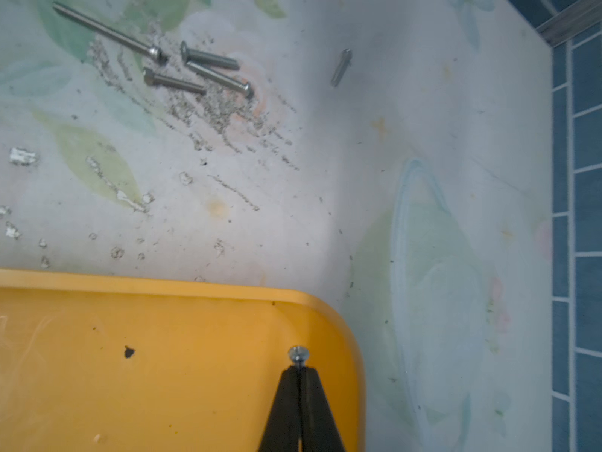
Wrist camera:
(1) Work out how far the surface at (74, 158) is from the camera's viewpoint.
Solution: 0.140 m
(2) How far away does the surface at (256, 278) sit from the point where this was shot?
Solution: 0.179 m
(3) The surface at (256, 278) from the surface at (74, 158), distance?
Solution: 0.126 m
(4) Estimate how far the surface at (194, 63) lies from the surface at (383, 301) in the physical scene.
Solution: 0.231 m
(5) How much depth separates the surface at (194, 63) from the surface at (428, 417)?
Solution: 0.062 m
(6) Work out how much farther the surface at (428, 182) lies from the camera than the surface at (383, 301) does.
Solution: 0.047 m
